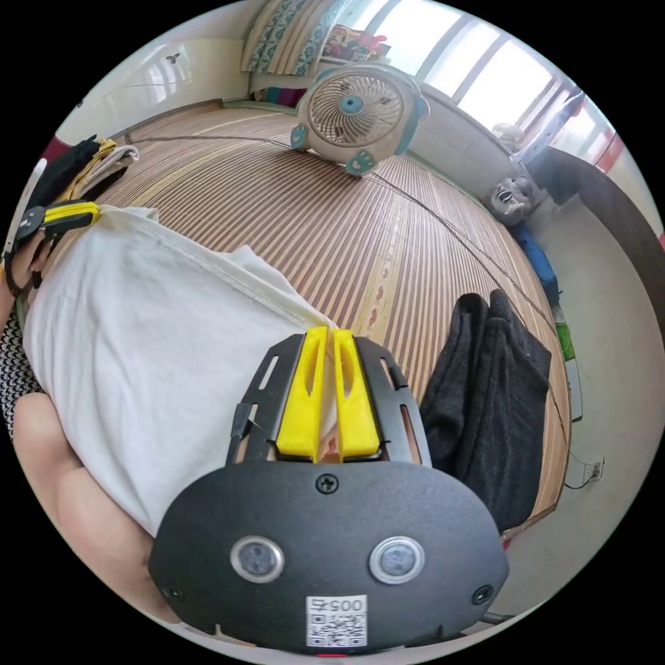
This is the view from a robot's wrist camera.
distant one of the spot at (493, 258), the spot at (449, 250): the spot at (493, 258)
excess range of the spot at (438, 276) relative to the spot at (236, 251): 0.109 meters
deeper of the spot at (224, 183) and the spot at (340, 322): the spot at (224, 183)
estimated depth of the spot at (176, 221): 0.182 meters
